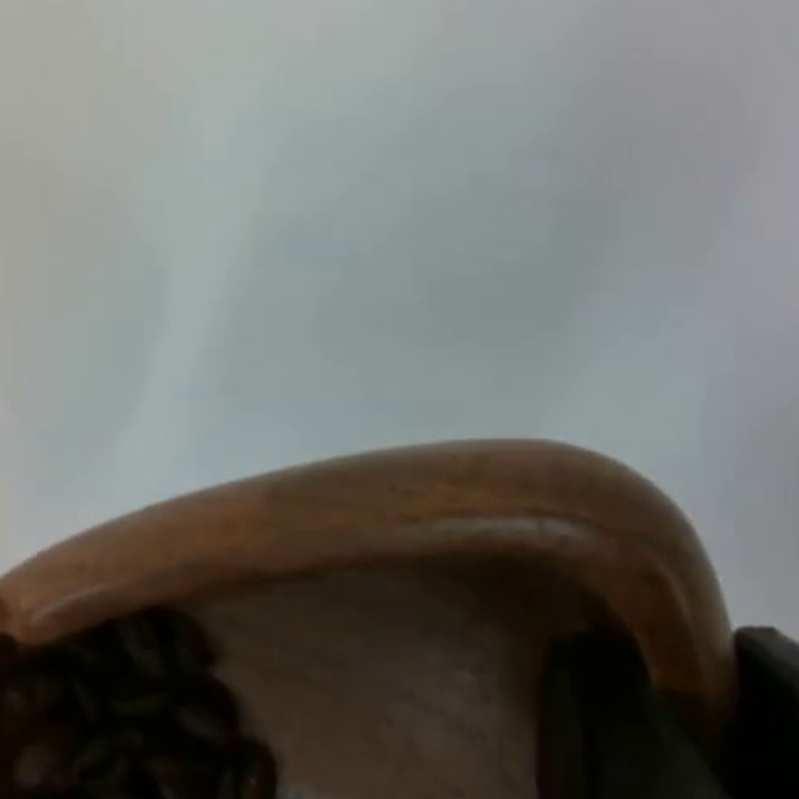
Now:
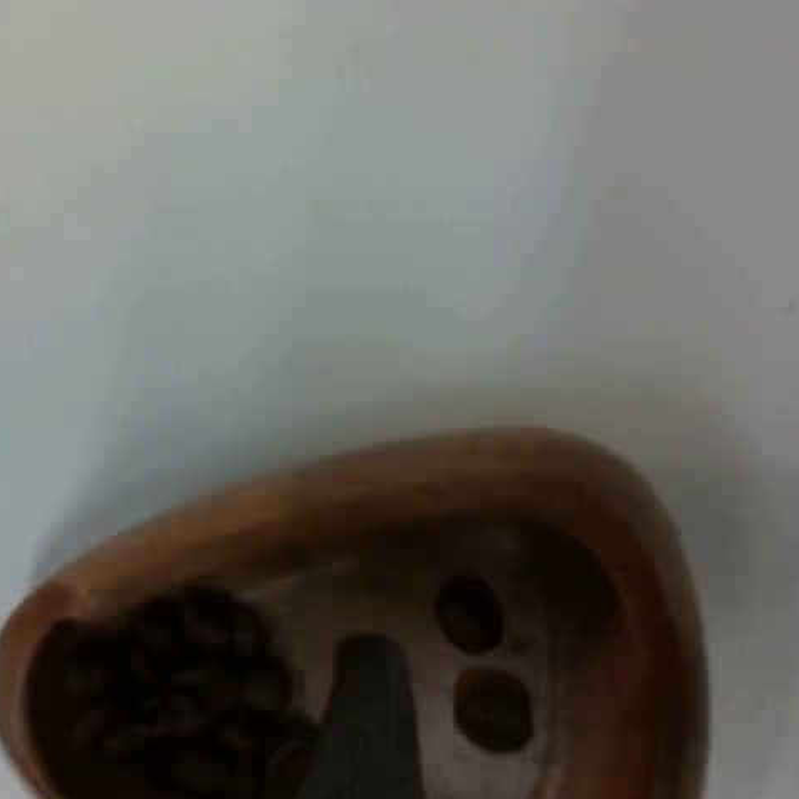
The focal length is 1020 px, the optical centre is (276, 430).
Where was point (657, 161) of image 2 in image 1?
[615, 265]
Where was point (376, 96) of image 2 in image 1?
[473, 220]
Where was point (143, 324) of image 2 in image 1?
[338, 328]
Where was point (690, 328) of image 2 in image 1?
[628, 350]
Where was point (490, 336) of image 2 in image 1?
[524, 347]
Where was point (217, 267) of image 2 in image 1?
[381, 301]
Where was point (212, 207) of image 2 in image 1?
[381, 270]
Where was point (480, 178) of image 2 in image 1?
[524, 266]
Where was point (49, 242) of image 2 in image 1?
[292, 282]
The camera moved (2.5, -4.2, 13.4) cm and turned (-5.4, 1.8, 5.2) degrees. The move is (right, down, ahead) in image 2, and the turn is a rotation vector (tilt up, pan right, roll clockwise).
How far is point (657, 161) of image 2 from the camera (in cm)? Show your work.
Match in image 1: (615, 265)
Lens distortion: small
Without the rotation = (615, 265) rotated by (5.4, -1.8, -5.2) degrees = (566, 138)
Disparity in x = 566 - 657 = -91 px
Pixels from centre = 566 - 276 = 290 px
Depth = (focal length * move right - pixels from centre * move ahead) / disparity = (1020 * 2.5 - 290 * 13.4) / (-91) = (2550 - 3886) / (-91) = -1336 / (-91) = 14.7 cm
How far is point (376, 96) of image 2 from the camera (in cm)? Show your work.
Match in image 1: (473, 220)
Lens distortion: small
Without the rotation = (473, 220) rotated by (5.4, -1.8, -5.2) degrees = (420, 103)
Disparity in x = 420 - 376 = 44 px
Pixels from centre = 420 - 276 = 144 px
Depth = (focal length * move right - pixels from centre * move ahead) / disparity = (1020 * 2.5 - 144 * 13.4) / 44 = (2550 - 1929.6) / 44 = 620.4 / 44 = 14.1 cm
